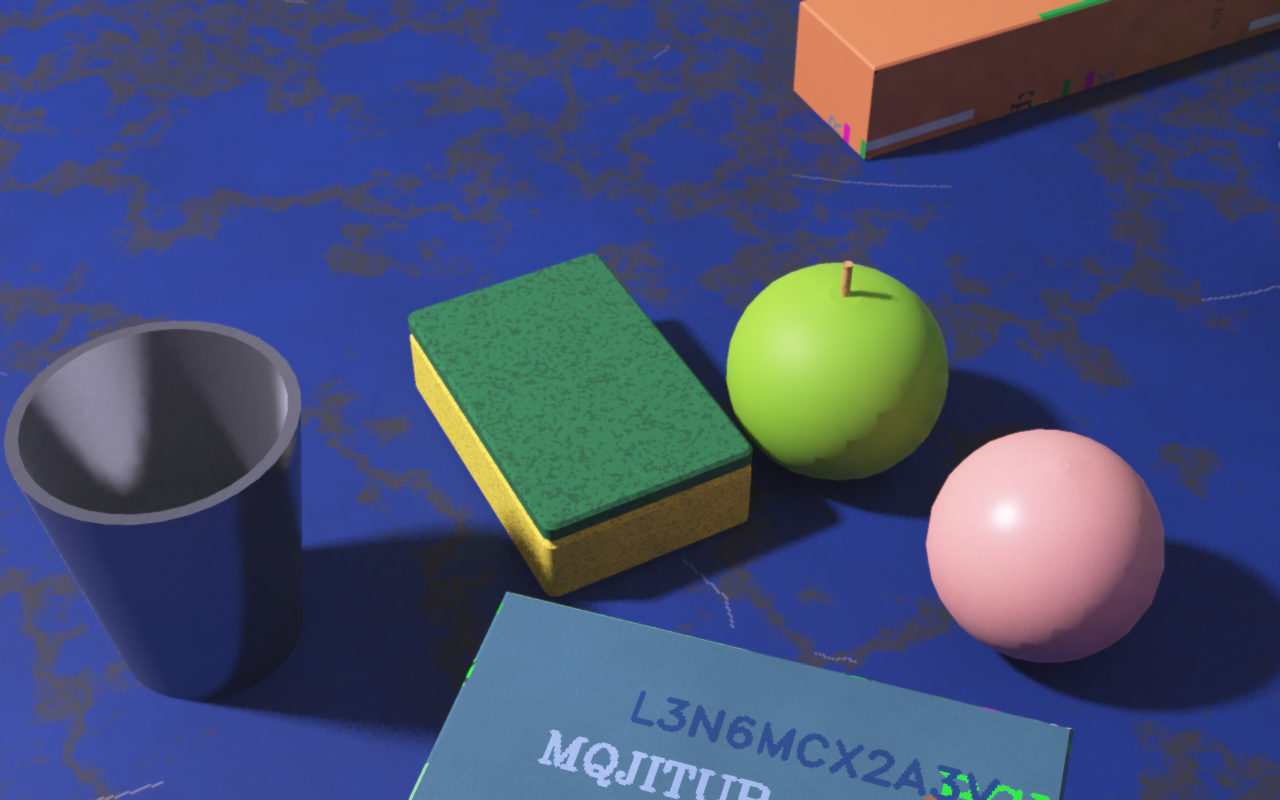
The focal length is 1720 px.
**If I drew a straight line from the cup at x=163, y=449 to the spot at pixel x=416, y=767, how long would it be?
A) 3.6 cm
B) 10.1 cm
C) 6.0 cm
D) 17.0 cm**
B

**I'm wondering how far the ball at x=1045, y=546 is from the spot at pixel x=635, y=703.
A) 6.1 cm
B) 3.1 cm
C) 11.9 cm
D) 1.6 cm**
C

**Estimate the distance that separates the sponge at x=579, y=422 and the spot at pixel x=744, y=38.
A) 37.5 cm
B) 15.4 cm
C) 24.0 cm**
C

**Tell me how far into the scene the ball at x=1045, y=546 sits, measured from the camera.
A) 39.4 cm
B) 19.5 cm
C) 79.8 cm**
A

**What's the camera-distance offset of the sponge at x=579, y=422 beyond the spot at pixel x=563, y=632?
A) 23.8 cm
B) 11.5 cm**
B

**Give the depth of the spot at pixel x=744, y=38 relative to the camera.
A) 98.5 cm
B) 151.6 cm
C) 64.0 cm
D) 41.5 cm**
C

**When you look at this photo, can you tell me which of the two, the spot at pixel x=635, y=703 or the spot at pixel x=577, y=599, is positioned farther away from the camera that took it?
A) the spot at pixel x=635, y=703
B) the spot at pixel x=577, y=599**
B

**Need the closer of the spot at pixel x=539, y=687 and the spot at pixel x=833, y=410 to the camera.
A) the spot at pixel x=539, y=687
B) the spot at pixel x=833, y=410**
A

